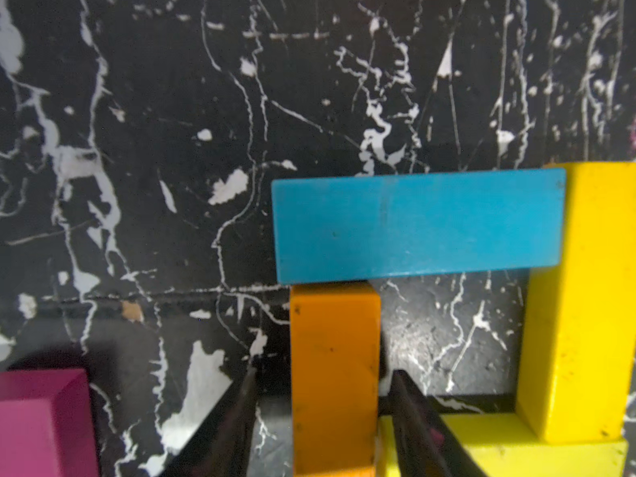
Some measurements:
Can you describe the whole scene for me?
Several brightly coloured rectangular blocks sit on a black surface with white, marble-like veins. A blue block lies above an orange one, with yellow blocks to the right and a magenta block at the lower left. Two dark gripper fingers reach in from the bottom, on either side of the orange block.
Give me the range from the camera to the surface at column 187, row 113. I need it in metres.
It's 0.086 m away.
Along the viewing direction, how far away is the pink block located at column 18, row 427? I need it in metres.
It's roughly 0.086 m from the lens.
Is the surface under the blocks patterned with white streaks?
Yes, white streaks on black.
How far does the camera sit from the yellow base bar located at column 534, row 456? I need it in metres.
Somewhere near 0.093 m.
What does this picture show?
It shows a gripper's dark fingers around an orange block, among blue, yellow and magenta blocks on a black marbled surface.
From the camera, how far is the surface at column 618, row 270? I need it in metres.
Around 0.084 m.
